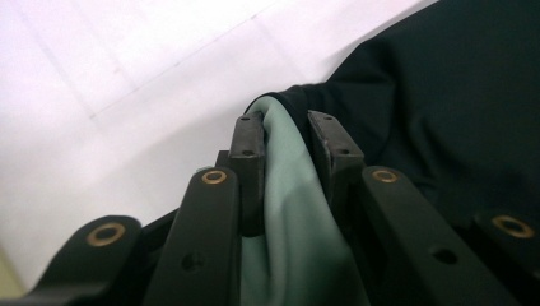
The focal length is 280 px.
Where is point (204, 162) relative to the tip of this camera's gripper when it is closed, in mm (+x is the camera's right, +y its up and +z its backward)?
(-45, -10, -62)

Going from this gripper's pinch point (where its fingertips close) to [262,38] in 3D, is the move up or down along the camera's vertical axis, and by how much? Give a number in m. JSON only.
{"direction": "up", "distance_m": 0.071}

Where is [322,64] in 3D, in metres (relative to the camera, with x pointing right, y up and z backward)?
(0.035, 0.059, -0.184)

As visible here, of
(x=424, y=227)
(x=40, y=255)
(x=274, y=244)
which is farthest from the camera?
(x=40, y=255)

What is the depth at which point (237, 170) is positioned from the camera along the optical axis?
8.5cm

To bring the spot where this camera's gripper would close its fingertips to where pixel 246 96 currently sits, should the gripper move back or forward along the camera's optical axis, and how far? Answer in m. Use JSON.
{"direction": "forward", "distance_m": 0.069}

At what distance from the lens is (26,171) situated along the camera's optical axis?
161 millimetres

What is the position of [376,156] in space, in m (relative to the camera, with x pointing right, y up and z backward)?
(0.062, -0.002, -0.161)

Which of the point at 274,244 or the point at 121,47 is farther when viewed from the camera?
the point at 121,47

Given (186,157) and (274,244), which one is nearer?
(274,244)

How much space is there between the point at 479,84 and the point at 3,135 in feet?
0.982

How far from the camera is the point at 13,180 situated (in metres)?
0.159

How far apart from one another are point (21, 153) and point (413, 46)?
9.76 inches

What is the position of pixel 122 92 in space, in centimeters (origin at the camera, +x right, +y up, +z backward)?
(-9.2, 3.8, -17.2)

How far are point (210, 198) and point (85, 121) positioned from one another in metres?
0.141

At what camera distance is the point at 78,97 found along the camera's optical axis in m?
0.169

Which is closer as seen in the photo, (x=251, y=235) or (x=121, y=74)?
(x=251, y=235)

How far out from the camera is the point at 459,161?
168 millimetres

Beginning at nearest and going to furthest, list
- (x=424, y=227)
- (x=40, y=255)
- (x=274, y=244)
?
(x=424, y=227)
(x=274, y=244)
(x=40, y=255)

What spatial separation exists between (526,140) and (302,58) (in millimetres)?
155

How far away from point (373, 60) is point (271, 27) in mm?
70

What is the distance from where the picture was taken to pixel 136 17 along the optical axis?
179 millimetres

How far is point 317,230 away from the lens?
0.084 m

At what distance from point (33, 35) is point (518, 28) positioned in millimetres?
316

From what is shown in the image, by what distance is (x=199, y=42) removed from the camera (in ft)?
0.590

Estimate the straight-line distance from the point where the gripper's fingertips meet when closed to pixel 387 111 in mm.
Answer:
92

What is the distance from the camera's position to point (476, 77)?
182mm
